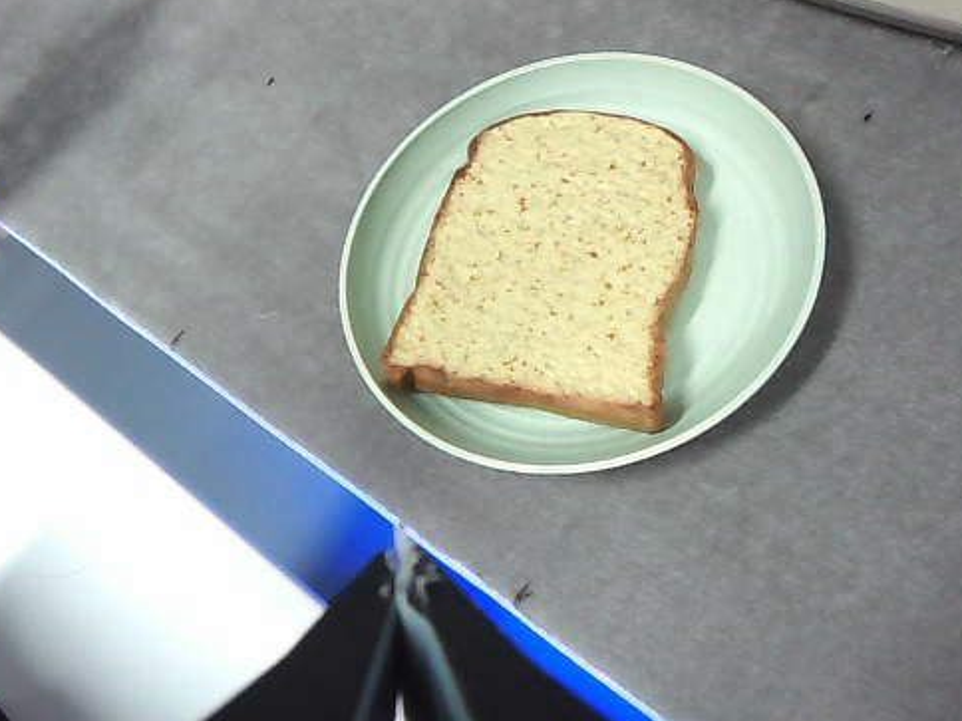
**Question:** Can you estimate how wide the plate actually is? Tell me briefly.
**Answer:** Around 0.197 meters, I'd say.

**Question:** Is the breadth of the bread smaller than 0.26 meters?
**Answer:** Yep

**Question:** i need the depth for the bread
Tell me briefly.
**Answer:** About 0.374 meters.

